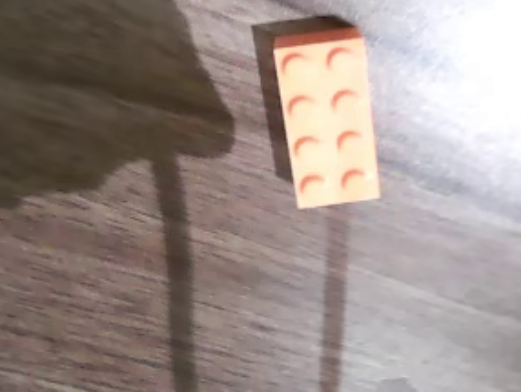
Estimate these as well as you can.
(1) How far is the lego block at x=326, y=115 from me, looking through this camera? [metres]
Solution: about 0.124 metres
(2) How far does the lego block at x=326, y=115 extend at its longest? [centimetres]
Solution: about 3.5 centimetres
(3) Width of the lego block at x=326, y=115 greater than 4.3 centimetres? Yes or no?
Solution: no
